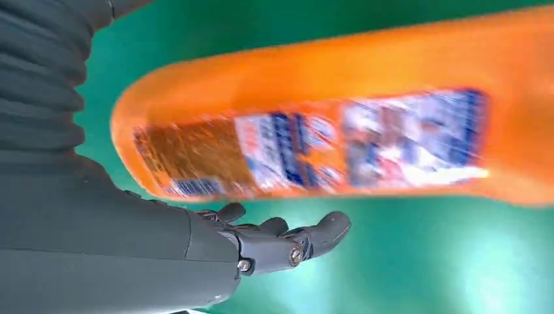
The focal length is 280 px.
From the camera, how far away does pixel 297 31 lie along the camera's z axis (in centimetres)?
15.0

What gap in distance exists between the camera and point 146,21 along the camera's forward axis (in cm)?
16.9

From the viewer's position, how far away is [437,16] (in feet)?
0.421

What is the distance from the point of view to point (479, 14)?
4.85 inches

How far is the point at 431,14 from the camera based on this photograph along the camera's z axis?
0.421ft

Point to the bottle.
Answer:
(340, 124)
